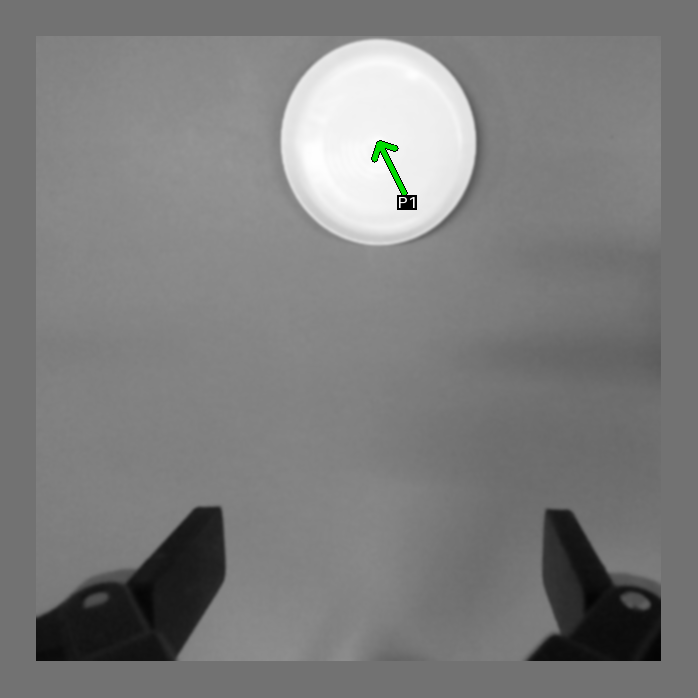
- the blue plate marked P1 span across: 19.0 centimeters.
